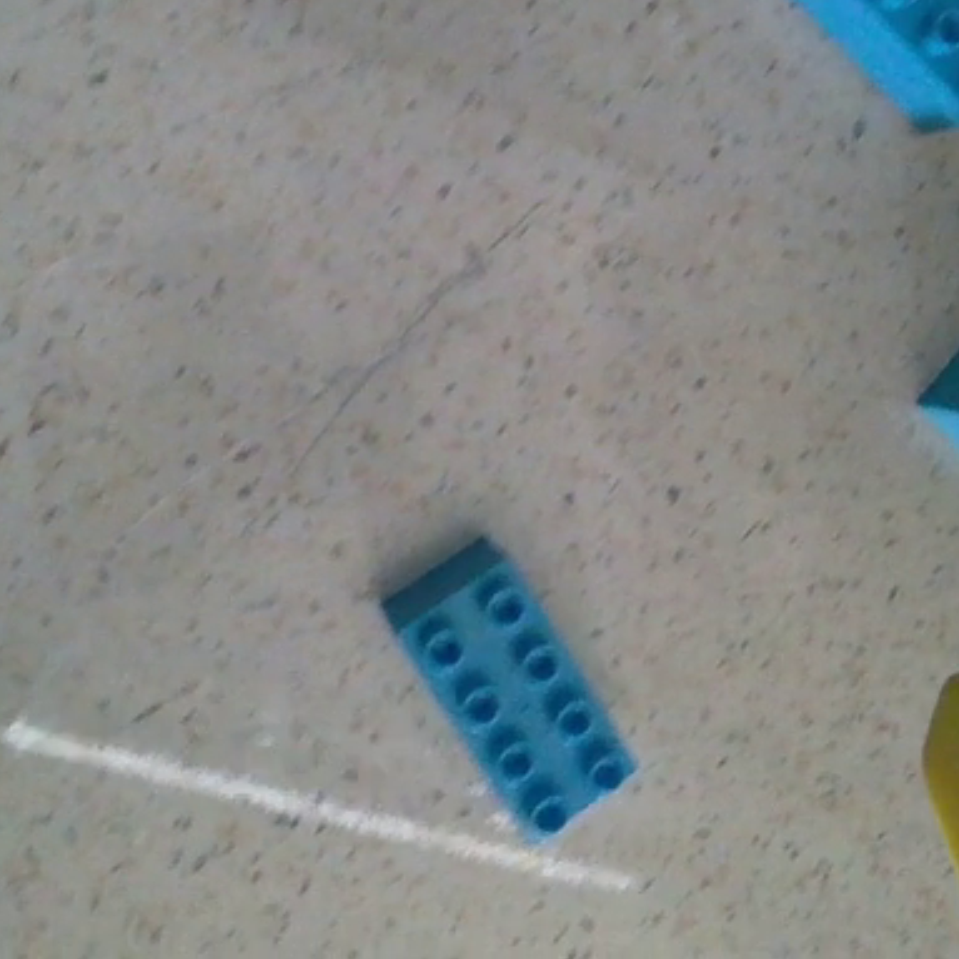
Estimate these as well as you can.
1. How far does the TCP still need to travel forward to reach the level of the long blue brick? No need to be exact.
9 cm
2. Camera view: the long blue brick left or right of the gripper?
right
